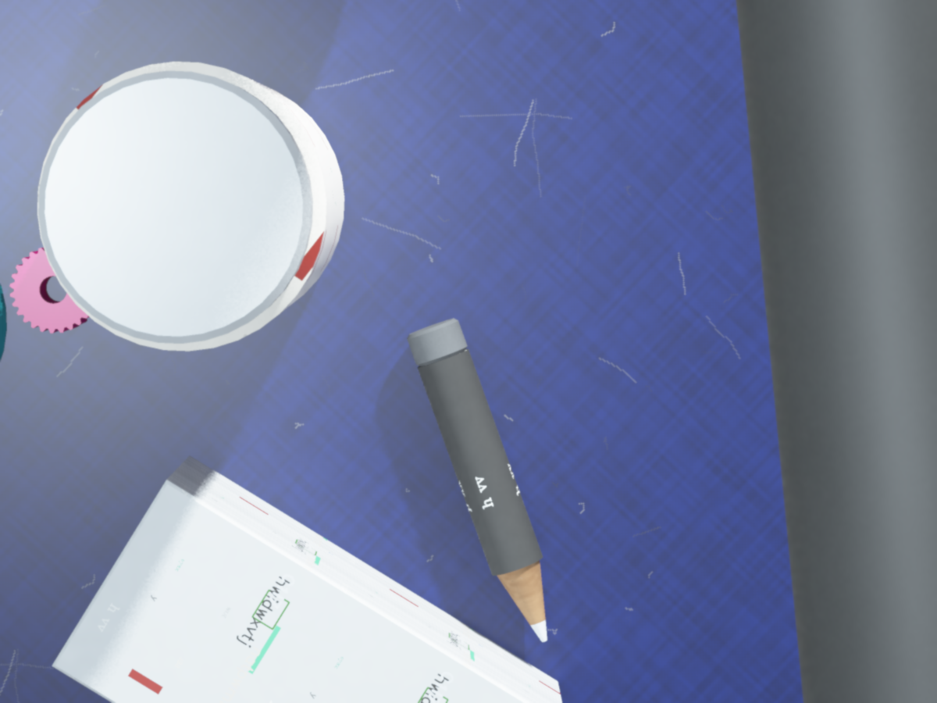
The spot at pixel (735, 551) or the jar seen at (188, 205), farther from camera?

the spot at pixel (735, 551)

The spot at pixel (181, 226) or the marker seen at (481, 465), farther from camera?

the marker seen at (481, 465)

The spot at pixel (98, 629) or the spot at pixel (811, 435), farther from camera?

the spot at pixel (98, 629)

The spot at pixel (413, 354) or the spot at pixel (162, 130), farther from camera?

the spot at pixel (413, 354)

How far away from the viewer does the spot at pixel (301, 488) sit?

83.2 centimetres

